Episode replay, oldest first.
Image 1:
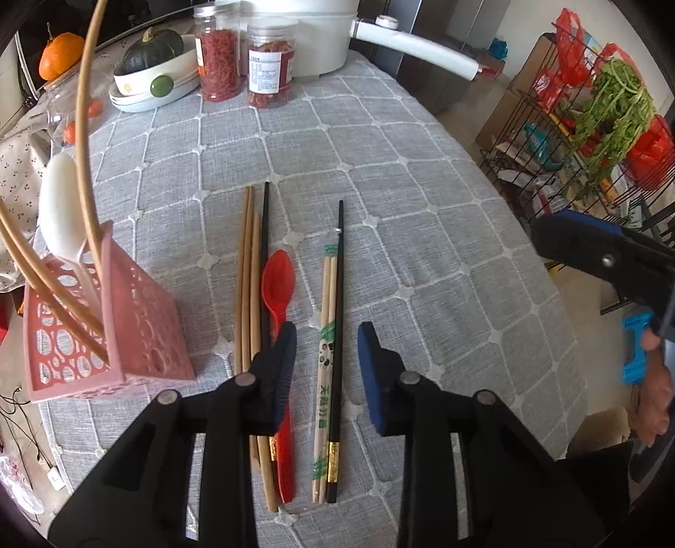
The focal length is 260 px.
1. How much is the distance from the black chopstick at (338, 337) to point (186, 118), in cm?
31.8 cm
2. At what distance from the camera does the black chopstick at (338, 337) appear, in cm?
17.9 cm
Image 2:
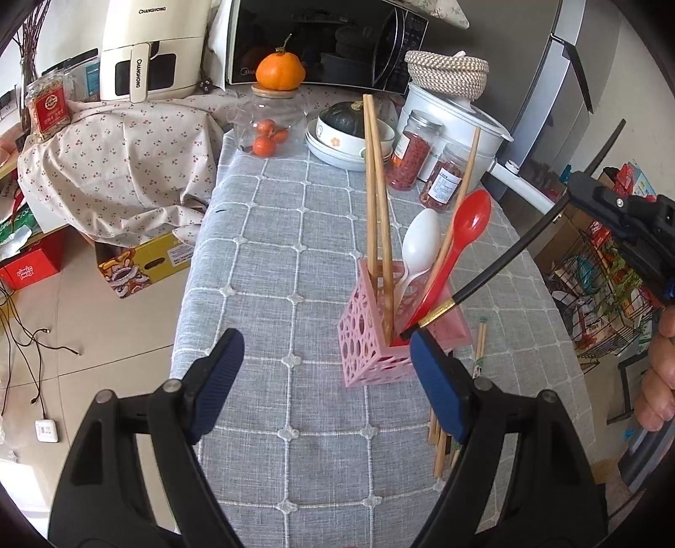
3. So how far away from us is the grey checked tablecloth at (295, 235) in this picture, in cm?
32.5 cm
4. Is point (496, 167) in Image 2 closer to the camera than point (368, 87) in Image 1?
no
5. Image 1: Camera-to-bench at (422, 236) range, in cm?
22.9 cm
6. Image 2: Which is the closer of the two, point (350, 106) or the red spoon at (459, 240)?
the red spoon at (459, 240)
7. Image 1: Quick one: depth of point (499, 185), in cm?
45.2 cm
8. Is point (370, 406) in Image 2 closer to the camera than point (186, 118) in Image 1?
yes
